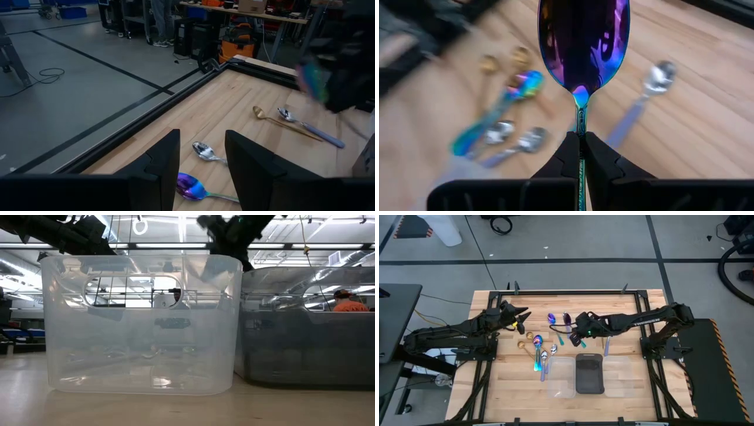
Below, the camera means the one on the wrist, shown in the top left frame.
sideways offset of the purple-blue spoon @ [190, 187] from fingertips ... 0.3 inches to the left
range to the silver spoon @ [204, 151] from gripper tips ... 11.0 inches
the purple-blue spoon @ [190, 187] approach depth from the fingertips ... 5.9 inches
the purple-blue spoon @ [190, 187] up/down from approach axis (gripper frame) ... 6.8 inches down
